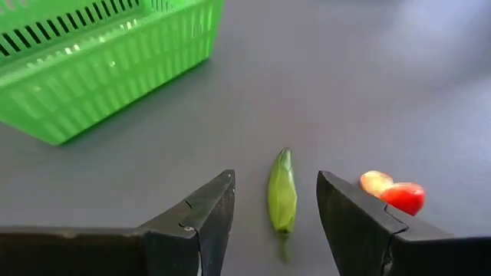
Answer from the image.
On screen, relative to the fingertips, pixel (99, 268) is lower.
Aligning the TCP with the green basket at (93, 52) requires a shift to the left.
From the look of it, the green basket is 11.5 centimetres from the camera.
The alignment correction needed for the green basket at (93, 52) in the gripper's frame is 8.2 centimetres to the left and 5.5 centimetres up.
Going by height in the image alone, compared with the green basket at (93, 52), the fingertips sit lower.
